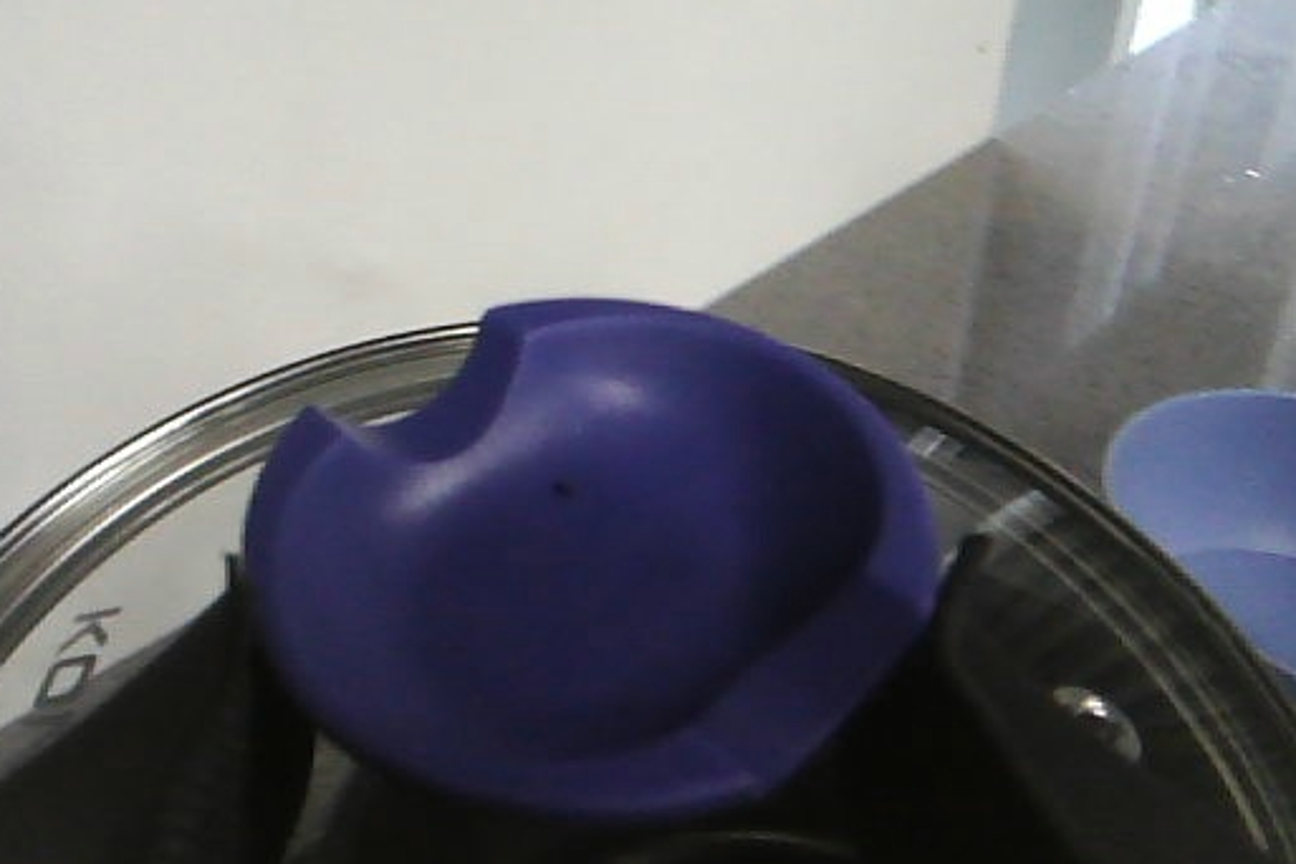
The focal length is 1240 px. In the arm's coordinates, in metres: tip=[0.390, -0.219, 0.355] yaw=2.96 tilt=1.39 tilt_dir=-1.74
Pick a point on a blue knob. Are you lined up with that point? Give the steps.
Blue knob: at (589, 557)
Spot straight below the gripper: (585, 647)
Offset right in the picture ≈ 0.000 m
Offset up in the picture ≈ 0.009 m
Picture right, in the arm's axes = (cos(yaw), sin(yaw)) = (cos(2.96), sin(2.96)) = (-0.984, 0.181)
Picture up, in the arm's axes = (-sin(yaw), cos(yaw)) = (-0.181, -0.984)
Move = offset right * picture right + offset up * picture up = 0.000 * (-0.984, 0.181) + 0.009 * (-0.181, -0.984) = (-0.002, -0.009) m
Target = tip + move = (0.390, -0.219) + (-0.002, -0.009) = (0.388, -0.228) m
Length of the move = sqrt((-0.002)^2 + (-0.009)^2) = 0.009 m
Lined up (within 0.02 m)? 0.009 < 0.02, so yes
